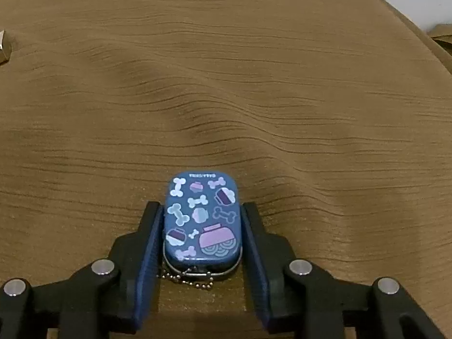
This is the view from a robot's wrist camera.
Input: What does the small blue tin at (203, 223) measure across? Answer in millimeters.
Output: 27 millimeters
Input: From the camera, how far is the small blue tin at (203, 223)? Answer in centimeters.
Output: 10.1 centimeters
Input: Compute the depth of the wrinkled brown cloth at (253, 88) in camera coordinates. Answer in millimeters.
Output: 177 millimeters
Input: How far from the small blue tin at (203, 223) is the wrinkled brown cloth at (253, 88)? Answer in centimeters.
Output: 10.0 centimeters
